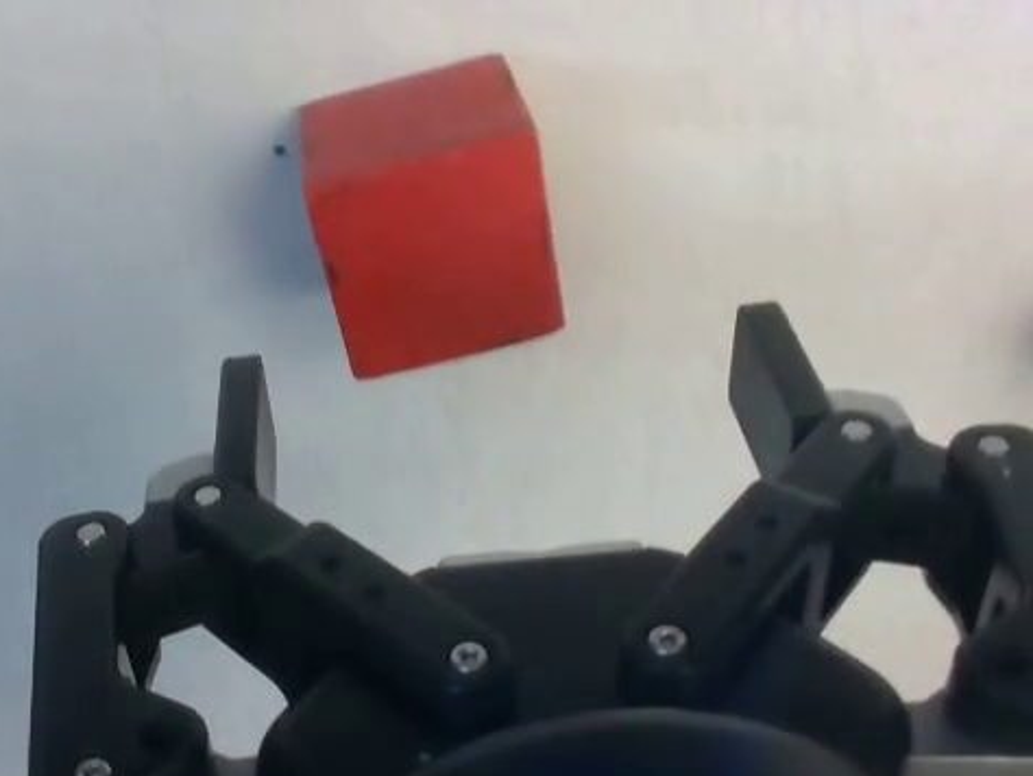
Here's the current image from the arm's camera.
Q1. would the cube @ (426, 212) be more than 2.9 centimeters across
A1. Yep.

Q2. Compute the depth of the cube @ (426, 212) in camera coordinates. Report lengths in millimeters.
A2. About 279 millimeters.

